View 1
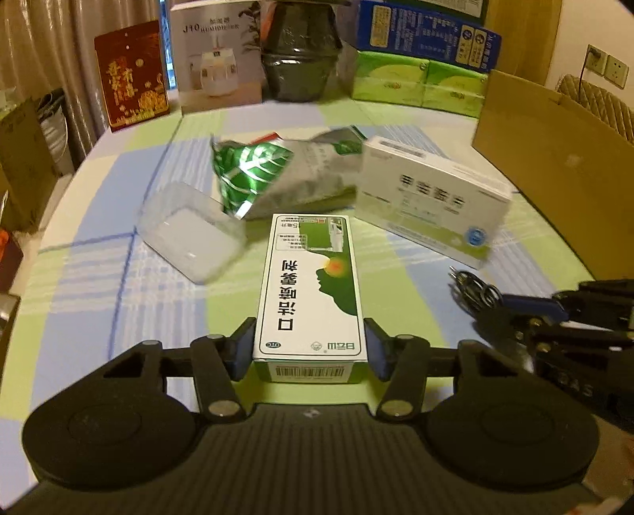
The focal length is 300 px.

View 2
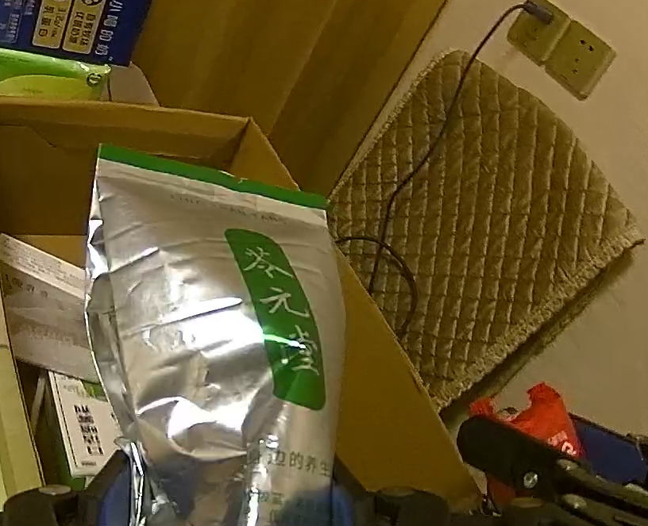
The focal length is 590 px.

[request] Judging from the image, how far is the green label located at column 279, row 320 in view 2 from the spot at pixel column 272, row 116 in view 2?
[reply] 82.9 cm
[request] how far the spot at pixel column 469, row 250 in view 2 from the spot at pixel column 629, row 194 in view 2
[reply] 23.9 cm
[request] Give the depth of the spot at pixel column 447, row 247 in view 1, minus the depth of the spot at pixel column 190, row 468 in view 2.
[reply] 10.3 cm
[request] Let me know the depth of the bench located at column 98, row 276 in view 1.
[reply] 19.6 cm
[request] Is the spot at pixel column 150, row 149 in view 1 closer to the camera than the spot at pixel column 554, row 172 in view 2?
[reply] yes
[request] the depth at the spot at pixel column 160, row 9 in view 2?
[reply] 69.6 cm
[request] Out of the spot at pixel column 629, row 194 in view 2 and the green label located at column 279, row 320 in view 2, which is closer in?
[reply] the green label located at column 279, row 320 in view 2
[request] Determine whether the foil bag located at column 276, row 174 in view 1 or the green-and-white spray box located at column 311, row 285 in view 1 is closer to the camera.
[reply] the green-and-white spray box
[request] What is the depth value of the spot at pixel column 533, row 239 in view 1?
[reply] 25.0 cm
